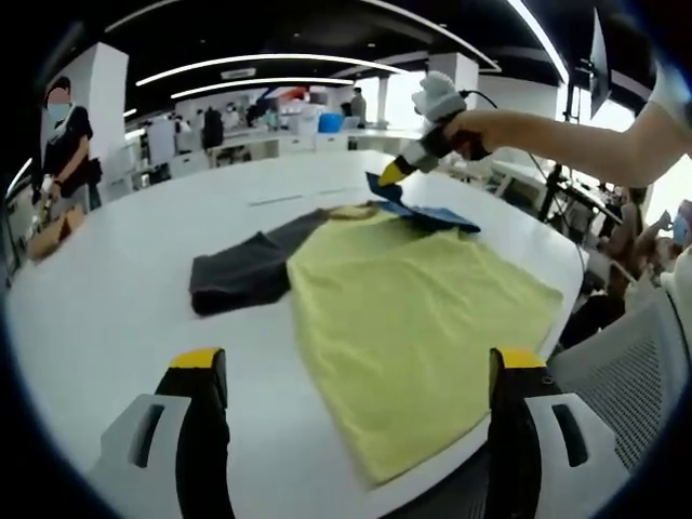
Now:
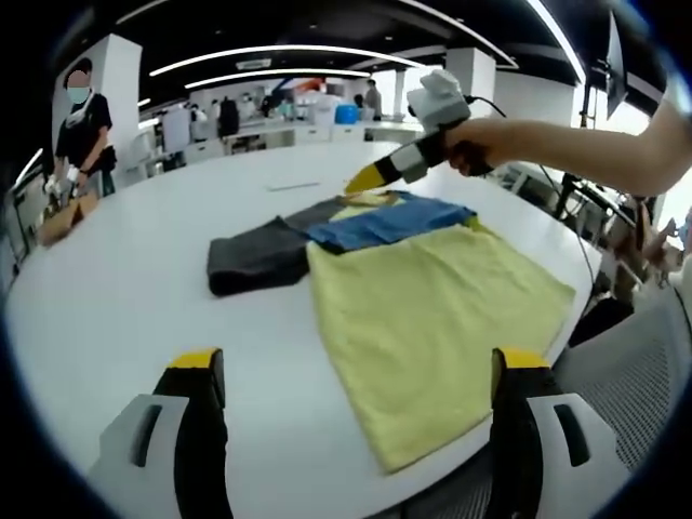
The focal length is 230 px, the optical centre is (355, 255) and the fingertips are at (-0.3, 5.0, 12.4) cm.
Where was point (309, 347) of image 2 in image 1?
[291, 366]
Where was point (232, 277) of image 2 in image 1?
[214, 296]
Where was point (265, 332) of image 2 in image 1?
[248, 351]
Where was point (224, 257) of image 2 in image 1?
[206, 276]
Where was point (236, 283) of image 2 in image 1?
[218, 302]
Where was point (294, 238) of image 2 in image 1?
[275, 254]
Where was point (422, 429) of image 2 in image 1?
[406, 443]
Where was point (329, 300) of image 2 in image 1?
[310, 316]
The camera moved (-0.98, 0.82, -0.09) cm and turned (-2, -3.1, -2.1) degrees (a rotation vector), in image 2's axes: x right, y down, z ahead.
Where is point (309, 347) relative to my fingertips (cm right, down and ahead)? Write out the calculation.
In image 1: (291, 366)
Lens distortion: too large to triangulate
Depth ≈ 19.4 cm
Right of the camera ≈ -4.2 cm
Down from the camera ≈ 8.4 cm
Offset = (right, down, depth) - fingertips = (-4.2, 8.4, 19.4) - (-0.3, 5.0, 12.4) = (-3.9, 3.4, 7.0) cm
Is that point where the fingertips would close? no
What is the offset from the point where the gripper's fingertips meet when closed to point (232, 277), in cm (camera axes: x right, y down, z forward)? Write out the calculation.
In image 1: (214, 296)
Lens distortion: too large to triangulate
Depth ≈ 24.0 cm
Right of the camera ≈ -14.4 cm
Down from the camera ≈ 2.6 cm
Offset = (right, down, depth) - fingertips = (-14.4, 2.6, 24.0) - (-0.3, 5.0, 12.4) = (-14.1, -2.4, 11.6) cm
Is that point where the fingertips would close? no
